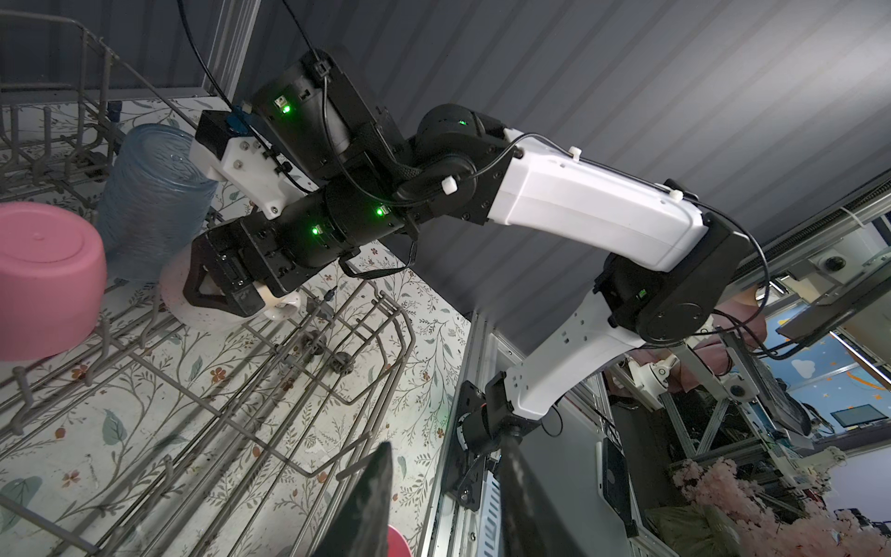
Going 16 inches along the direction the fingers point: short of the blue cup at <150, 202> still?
no
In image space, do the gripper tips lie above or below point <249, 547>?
above
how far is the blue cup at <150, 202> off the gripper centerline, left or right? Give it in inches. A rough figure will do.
left 10 inches
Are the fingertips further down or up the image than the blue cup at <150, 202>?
down
